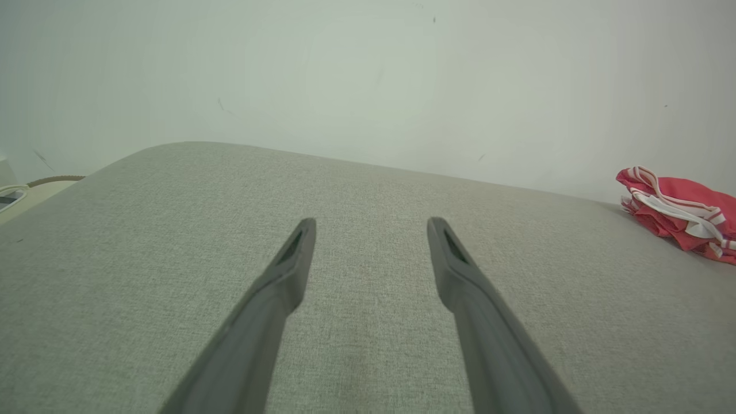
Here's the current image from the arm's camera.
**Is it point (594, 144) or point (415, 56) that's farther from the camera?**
point (594, 144)

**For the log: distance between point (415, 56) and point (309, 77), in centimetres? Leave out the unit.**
20.5

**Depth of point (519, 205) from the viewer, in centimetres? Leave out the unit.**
39.0

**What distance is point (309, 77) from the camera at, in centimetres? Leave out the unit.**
53.2

